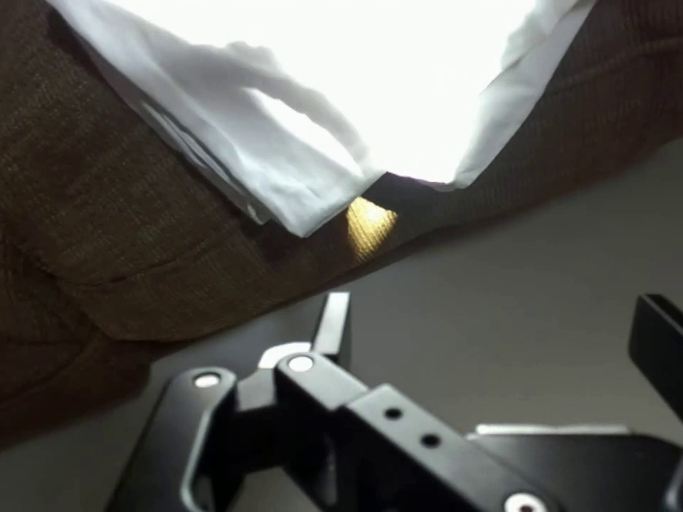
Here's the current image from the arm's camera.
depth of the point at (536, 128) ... 12.3 inches
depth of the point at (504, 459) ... 3.3 inches
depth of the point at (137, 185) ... 12.2 inches
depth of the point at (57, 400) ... 16.3 inches
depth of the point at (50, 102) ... 11.6 inches
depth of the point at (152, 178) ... 12.1 inches
